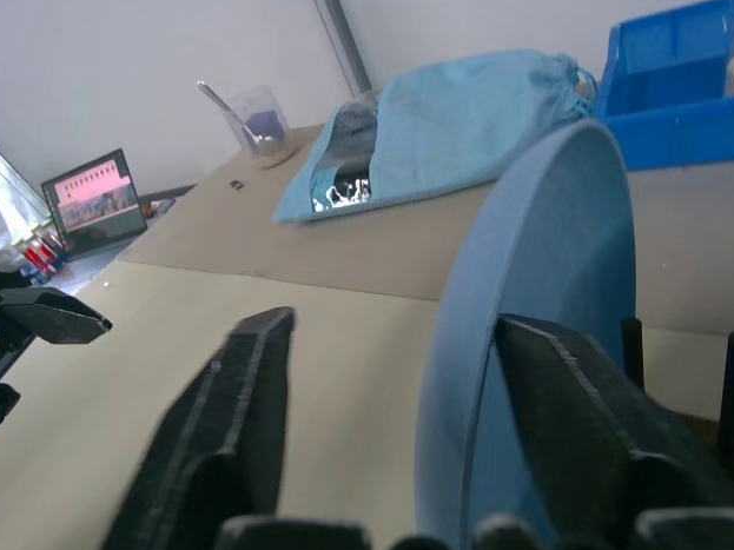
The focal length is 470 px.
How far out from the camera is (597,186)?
6.34 inches

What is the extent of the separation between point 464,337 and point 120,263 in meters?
0.769

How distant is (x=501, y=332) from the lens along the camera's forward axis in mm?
92

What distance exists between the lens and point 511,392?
0.287ft

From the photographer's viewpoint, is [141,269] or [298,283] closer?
[298,283]

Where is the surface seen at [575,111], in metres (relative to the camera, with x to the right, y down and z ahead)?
(0.212, -0.167, 0.475)

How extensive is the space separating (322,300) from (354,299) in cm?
3.6

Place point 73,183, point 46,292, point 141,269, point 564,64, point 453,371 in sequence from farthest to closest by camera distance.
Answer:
point 73,183, point 141,269, point 564,64, point 46,292, point 453,371

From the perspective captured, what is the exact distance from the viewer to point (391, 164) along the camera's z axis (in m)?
0.550

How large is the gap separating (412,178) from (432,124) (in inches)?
3.11

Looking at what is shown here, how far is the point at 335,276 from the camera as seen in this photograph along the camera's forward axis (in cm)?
47.9

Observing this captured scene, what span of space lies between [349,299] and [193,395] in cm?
37.5

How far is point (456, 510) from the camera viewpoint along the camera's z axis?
87 millimetres

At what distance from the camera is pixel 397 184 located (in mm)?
537

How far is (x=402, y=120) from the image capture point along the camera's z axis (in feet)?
1.877

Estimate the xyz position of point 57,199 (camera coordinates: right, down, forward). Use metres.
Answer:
(-0.716, -0.174, 1.051)

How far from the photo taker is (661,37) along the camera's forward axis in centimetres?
51.7

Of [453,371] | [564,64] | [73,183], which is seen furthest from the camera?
[73,183]

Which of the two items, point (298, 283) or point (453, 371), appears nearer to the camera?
point (453, 371)

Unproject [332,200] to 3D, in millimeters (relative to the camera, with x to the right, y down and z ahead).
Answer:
(-41, -88, 556)

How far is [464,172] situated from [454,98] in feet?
0.401

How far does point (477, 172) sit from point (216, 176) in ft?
1.841

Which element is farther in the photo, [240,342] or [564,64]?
[564,64]
